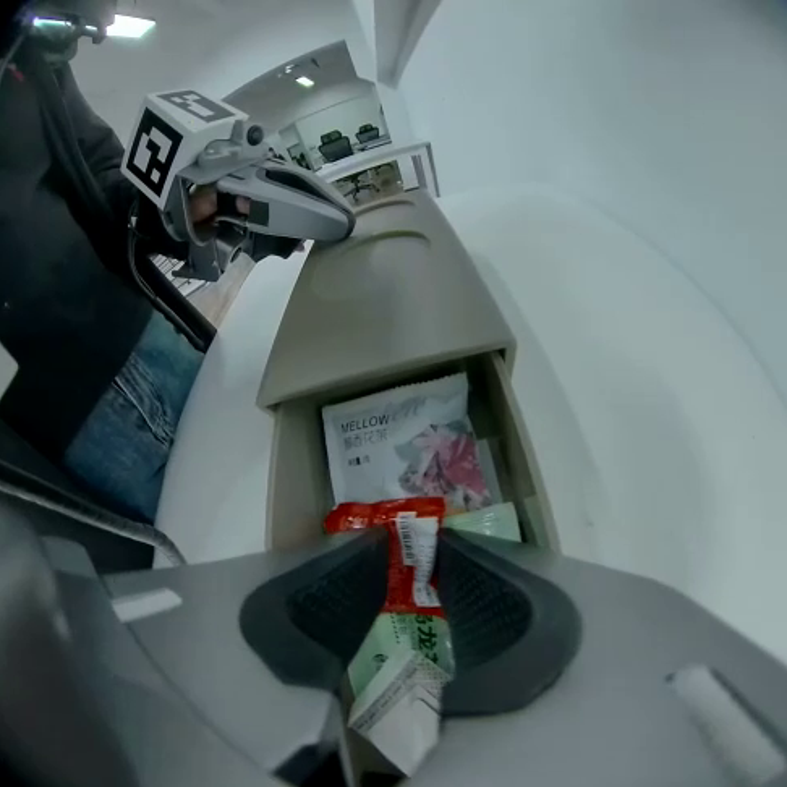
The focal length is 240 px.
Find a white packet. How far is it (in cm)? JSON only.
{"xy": [400, 454], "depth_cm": 11.1}
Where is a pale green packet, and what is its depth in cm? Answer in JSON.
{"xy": [489, 522], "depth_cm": 10.3}
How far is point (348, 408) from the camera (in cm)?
12.0
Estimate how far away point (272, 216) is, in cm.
13.4
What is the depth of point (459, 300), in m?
0.104
